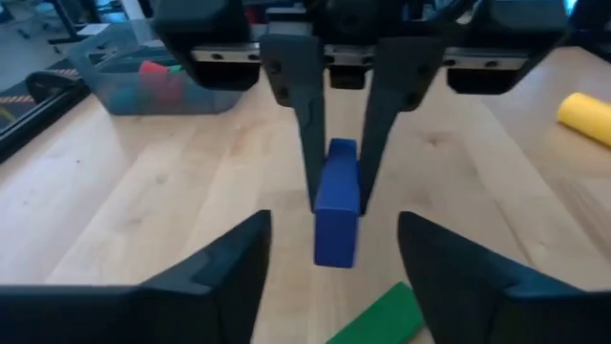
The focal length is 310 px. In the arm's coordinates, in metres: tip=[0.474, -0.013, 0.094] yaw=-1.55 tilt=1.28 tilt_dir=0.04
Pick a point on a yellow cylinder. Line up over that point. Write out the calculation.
Yellow cylinder: pixel (584, 113)
Spot straight below the gripper: (336, 229)
Offset right in the picture ≈ 0.238 m
Offset up in the picture ≈ 0.181 m
Picture right, in the arm's axes = (cos(yaw), sin(yaw)) = (cos(-1.55), sin(-1.55)) = (0.021, -1.000)
Picture up, in the arm's axes = (-sin(yaw), cos(yaw)) = (1.000, 0.021)
Move = offset right * picture right + offset up * picture up = 0.238 * (0.021, -1.000) + 0.181 * (1.000, 0.021) = (0.186, -0.234) m
Goal = tip + move = (0.474, -0.013) + (0.186, -0.234) = (0.660, -0.247) m
Distance to move = sqrt(0.186^2 + (-0.234)^2) = 0.299 m
Lined up already (within 0.02 m)? 0.299 >= 0.02, so no
